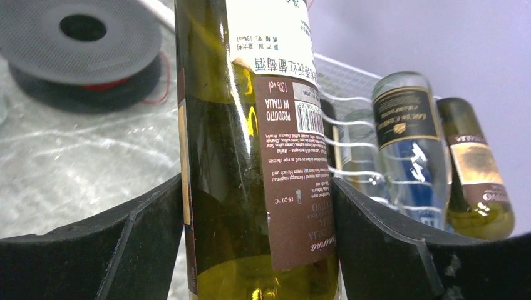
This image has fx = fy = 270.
### Compared with the black label at x=404, y=109, does the pale label at x=270, y=40 need the focus ring turned more toward infinity?
no

### Relative to the black label at x=404, y=109, is the camera's pointing error a leftward one?
yes

### Taking x as the pixel column, increasing rightward, which object would argmax over x return: the pale label at x=270, y=40 or the black label at x=404, y=109?
the black label

### Suppose a sound pulse were emitted from the camera. Which would it hit sooner, the wine bottle at x=260, y=231 or the black label at x=404, y=109?
the wine bottle

